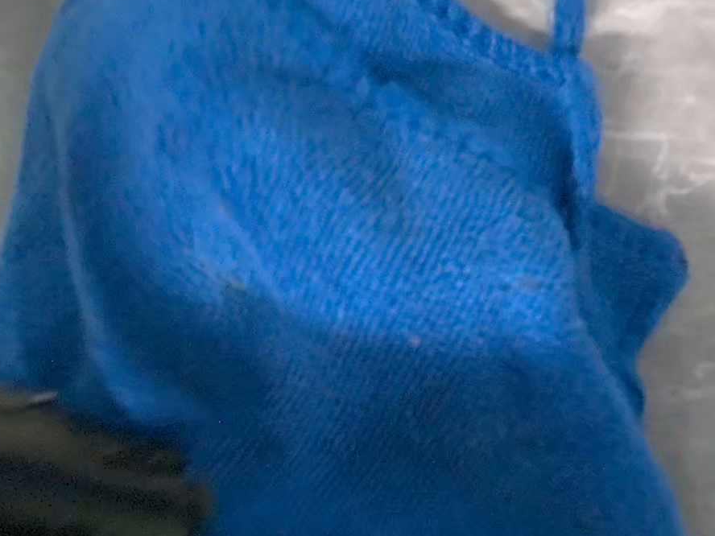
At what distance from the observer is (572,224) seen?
0.091m

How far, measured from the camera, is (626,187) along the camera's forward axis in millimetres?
94

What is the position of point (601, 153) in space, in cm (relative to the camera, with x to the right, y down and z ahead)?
(4.6, -2.0, 9.5)

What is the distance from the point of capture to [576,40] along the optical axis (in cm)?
9.4

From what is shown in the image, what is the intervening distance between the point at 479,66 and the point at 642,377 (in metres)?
0.063

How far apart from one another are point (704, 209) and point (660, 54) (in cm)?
2.7

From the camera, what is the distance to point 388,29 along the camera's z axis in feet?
0.312

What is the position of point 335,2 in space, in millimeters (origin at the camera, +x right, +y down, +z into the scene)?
(-3, -42, 96)

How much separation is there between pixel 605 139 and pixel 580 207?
1.4 centimetres

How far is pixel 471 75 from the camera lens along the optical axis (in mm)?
94

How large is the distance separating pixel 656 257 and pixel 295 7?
75 mm

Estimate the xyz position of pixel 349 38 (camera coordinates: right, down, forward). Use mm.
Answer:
(0, -36, 95)

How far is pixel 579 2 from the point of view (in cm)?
9.4

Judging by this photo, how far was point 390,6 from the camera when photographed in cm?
9.5

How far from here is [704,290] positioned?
0.300 ft

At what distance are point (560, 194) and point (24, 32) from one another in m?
0.117

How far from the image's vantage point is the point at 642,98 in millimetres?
92
